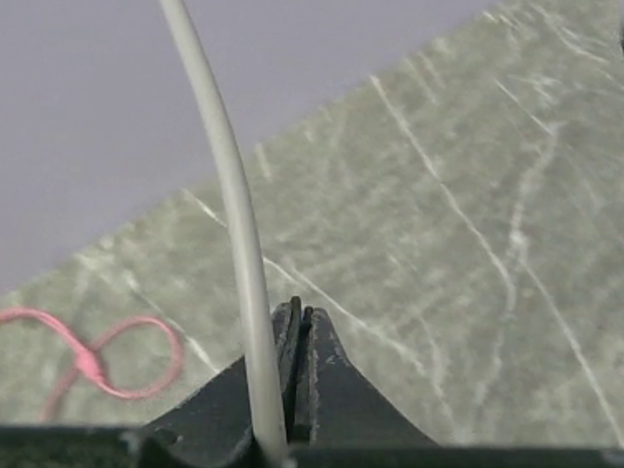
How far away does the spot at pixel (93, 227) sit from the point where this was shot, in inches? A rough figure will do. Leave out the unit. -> 26
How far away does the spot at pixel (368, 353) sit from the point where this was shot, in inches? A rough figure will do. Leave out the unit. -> 20
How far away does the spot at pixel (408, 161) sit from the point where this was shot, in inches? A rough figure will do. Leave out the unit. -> 25
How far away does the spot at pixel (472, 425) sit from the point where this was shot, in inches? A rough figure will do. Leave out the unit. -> 18
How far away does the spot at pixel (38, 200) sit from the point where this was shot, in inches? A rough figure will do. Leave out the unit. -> 24
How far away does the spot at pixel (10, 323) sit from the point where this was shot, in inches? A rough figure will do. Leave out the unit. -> 24
